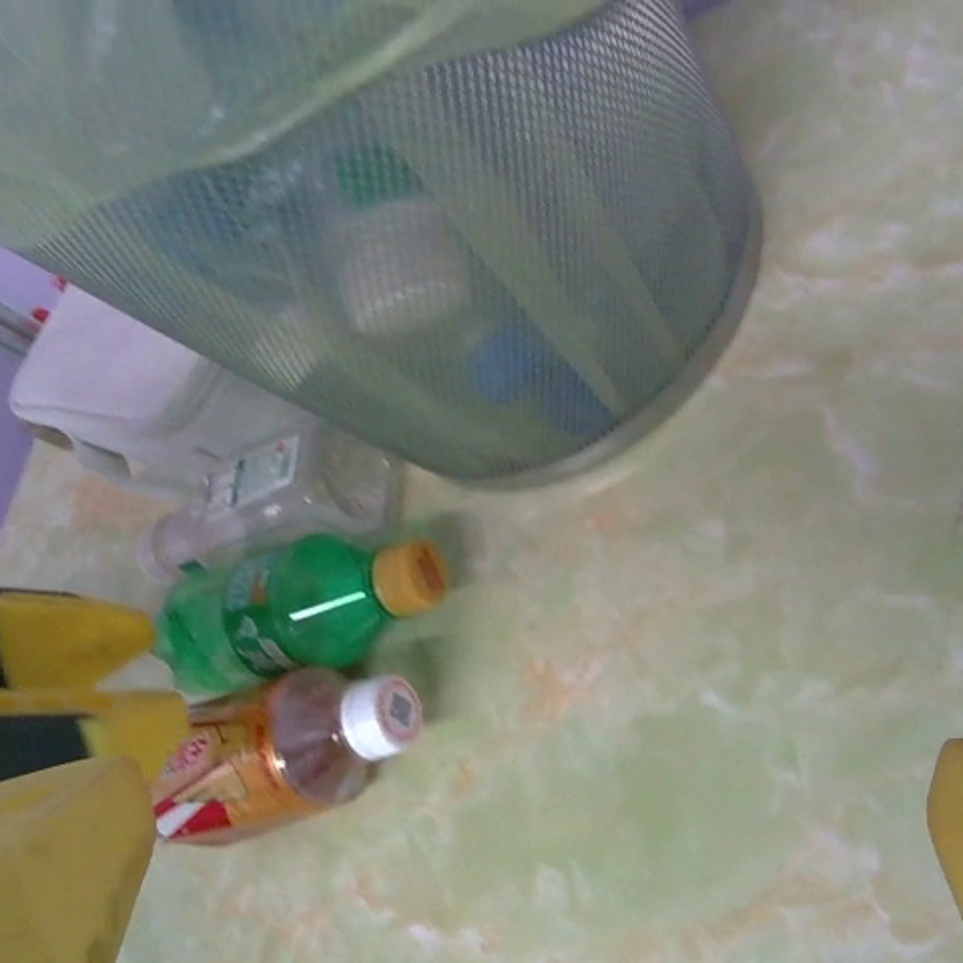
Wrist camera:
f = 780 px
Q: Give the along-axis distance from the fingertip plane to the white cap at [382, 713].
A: 163 mm.
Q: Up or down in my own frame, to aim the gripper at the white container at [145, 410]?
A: Down.
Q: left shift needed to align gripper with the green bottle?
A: Yes.
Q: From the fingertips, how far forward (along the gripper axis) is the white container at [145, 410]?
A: 306 mm.
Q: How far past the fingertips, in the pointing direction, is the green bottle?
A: 207 mm.
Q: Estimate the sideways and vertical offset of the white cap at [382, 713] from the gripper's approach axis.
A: 55 mm left, 131 mm down.
